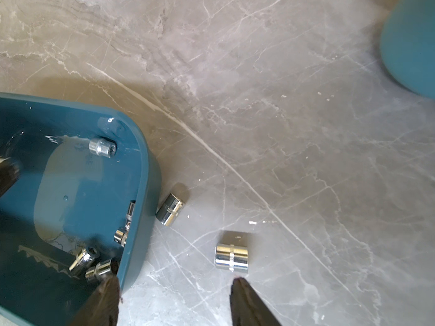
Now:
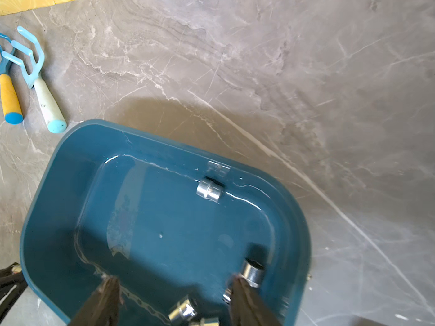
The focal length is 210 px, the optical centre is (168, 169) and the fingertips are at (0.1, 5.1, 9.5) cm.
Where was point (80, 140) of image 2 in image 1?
out of view
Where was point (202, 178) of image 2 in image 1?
[93, 137]
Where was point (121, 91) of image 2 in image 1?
[27, 71]
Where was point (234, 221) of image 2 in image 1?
[125, 171]
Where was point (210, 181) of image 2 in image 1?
[101, 138]
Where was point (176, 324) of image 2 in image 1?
[76, 272]
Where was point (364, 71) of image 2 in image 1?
[222, 28]
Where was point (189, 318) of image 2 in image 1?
[87, 264]
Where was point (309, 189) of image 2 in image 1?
[185, 132]
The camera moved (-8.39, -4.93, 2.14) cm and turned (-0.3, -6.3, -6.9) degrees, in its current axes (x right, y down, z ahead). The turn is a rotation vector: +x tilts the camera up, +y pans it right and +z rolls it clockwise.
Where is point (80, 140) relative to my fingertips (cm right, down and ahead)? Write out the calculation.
In image 1: out of view, so can't triangulate
Depth by eye: about 23.3 cm
Right of the camera: about -9.8 cm
Down from the camera: about -3.0 cm
From the fingertips = (right, down, depth) - fingertips = (-9.8, -3.0, 23.3) - (0.1, 5.1, 9.5) = (-9.9, -8.1, 13.8) cm
Between the fingers? no
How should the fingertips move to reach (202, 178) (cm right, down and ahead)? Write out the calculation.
In image 1: (93, 137)
Lens distortion: small
With the camera's turn undone = (93, 137) rotated by (0.3, 6.3, 6.9) degrees = (122, 130)
Shift in x = 122 - 202 = -80 px
Pixels from centre = 122 - 168 = -46 px
Depth = (focal length * move right - pixels from centre * move ahead) / shift = (210 * (-8.39) - (-46) * 2.14) / (-80) = (-1761.9 - (-98.44)) / (-80) = -1663.46 / (-80) = 20.8 cm
Right of the camera = (x - centre x) * depth / focal length = (202 - 168) * 20.8 / 210 = 3.4 cm
Down from the camera = (y - centre y) * depth / focal length = (178 - 169) * 20.8 / 210 = 0.9 cm
From the fingertips = (right, down, depth) - fingertips = (3.4, 0.9, 20.8) - (0.1, 5.1, 9.5) = (3.3, -4.2, 11.3) cm
Between the fingers? no
